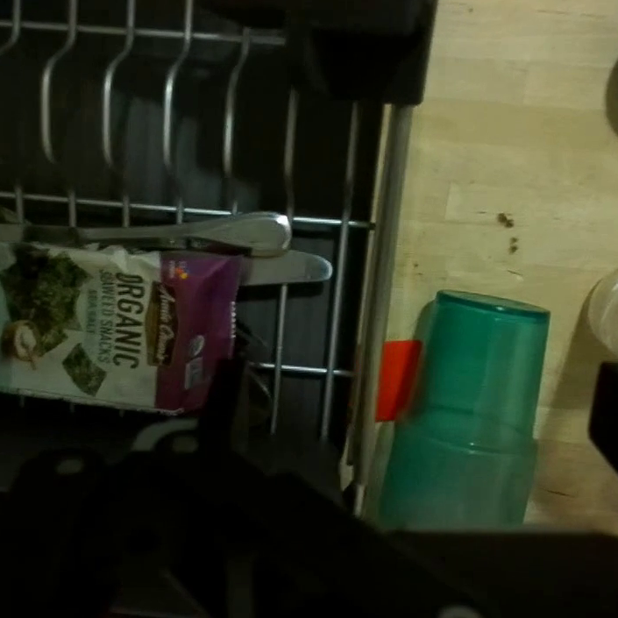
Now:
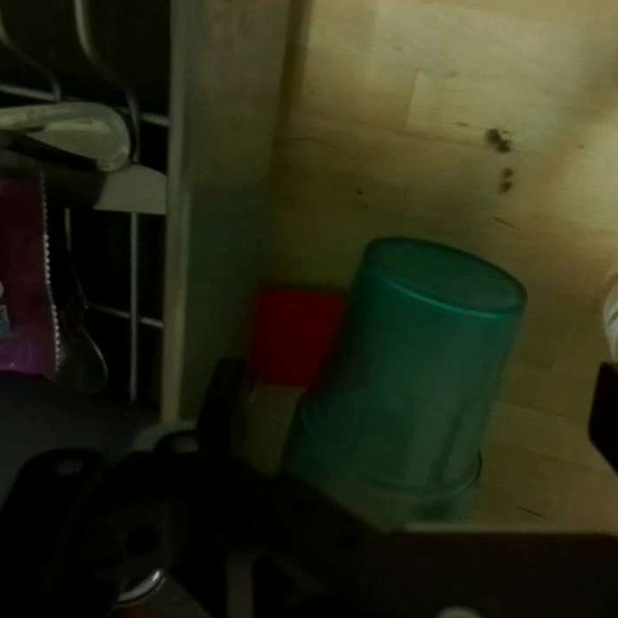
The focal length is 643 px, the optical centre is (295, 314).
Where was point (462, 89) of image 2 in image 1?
[478, 191]
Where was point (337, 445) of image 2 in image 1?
[443, 435]
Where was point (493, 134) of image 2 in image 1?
[501, 216]
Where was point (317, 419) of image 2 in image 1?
[421, 422]
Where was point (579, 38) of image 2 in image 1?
[545, 154]
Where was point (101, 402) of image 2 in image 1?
[255, 436]
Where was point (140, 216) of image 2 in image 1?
[288, 286]
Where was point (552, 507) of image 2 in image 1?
[578, 487]
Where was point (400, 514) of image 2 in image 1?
[498, 475]
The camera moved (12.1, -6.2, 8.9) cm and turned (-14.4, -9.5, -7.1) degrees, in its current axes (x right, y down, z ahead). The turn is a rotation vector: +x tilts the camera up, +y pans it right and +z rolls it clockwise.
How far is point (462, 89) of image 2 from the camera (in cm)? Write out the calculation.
Match in image 1: (478, 191)
Lens distortion: small
With the camera's turn undone = (478, 191) rotated by (14.4, 9.5, 7.1) degrees = (649, 31)
Disparity in x = 649 - 462 = 187 px
Pixels from centre = 649 - 295 = 354 px
Depth = (focal length * move right - pixels from centre * move ahead) / disparity = (643 * 12.1 - 354 * 8.9) / 187 = (7780.3 - 3150.6) / 187 = 4629.7 / 187 = 24.8 cm
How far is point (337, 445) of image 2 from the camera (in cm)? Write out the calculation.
Match in image 1: (443, 435)
Lens distortion: small
With the camera's turn undone = (443, 435) rotated by (14.4, 9.5, 7.1) degrees = (550, 299)
Disparity in x = 550 - 337 = 213 px
Pixels from centre = 550 - 295 = 255 px
Depth = (focal length * move right - pixels from centre * move ahead) / disparity = (643 * 12.1 - 255 * 8.9) / 213 = (7780.3 - 2269.5) / 213 = 5510.8 / 213 = 25.9 cm
